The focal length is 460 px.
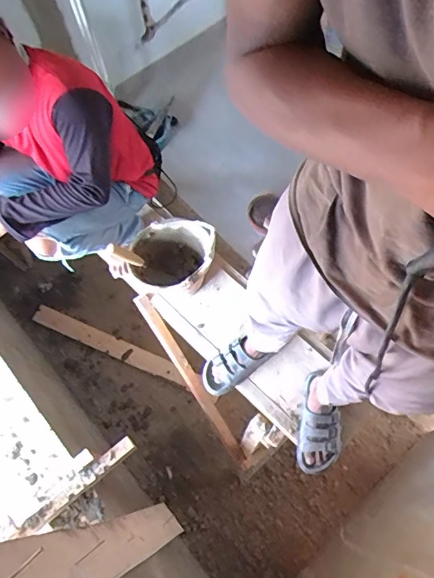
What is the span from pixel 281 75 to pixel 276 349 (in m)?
1.022

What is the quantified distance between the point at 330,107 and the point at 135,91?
2591mm

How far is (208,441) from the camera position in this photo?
2.237 metres

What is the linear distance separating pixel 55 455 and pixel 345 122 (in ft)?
4.412

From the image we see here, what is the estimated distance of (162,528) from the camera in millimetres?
1675

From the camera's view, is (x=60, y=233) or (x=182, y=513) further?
(x=182, y=513)

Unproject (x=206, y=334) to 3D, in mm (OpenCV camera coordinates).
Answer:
(-31, 143, 1446)

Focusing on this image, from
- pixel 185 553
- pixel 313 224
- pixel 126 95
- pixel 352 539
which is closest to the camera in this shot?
pixel 313 224

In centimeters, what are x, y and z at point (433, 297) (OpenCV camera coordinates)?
(19.2, 0.8, 41.1)

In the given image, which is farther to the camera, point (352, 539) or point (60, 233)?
point (352, 539)

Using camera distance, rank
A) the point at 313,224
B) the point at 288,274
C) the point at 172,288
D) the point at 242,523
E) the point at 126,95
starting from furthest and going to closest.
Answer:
the point at 126,95 > the point at 242,523 > the point at 172,288 > the point at 288,274 > the point at 313,224

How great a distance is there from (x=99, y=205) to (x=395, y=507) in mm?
1352

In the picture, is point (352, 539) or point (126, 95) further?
point (126, 95)

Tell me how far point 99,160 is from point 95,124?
0.087 meters

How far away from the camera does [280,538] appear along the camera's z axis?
198.4 centimetres

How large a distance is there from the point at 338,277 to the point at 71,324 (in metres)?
1.883

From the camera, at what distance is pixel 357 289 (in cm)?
54.1

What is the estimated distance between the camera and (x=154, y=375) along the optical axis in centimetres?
227.8

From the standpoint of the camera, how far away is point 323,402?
3.972 feet

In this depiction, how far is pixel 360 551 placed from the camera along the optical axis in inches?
56.03

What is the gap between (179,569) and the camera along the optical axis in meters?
1.642

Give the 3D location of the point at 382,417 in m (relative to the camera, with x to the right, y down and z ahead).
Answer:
(0.783, 0.609, 2.182)

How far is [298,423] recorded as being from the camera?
1314 millimetres
